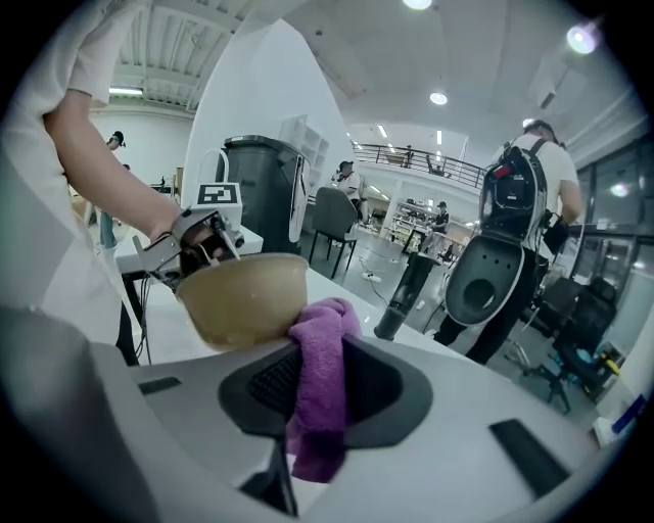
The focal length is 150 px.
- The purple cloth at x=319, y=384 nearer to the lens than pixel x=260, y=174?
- Yes
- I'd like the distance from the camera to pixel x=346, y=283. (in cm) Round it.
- 142 centimeters
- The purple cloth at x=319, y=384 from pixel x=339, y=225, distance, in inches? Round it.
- 46 inches
